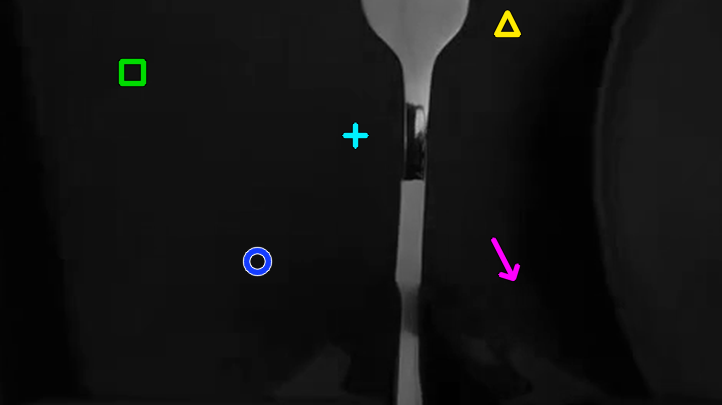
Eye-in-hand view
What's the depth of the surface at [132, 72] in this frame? 18.4 cm
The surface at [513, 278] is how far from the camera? 17.7 cm
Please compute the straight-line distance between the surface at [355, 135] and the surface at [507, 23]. 7.3 cm
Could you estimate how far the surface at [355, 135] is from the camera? 18.4 cm
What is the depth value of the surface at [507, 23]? 19.1 cm
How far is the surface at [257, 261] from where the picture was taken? 17.7 cm
